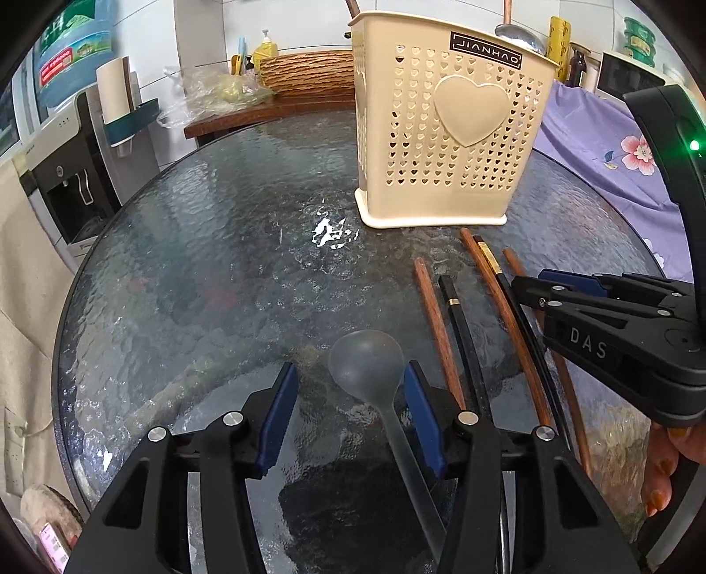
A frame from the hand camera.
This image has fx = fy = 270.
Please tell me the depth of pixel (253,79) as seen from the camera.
Somewhere near 58.0 centimeters.

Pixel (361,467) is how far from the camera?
The camera is 10.2 centimeters from pixel (361,467).

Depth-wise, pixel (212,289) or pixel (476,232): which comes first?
Pixel (212,289) sits closer.

